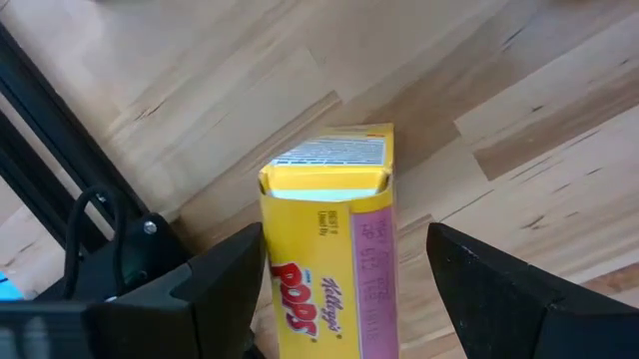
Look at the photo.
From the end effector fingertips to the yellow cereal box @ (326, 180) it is 30 mm.
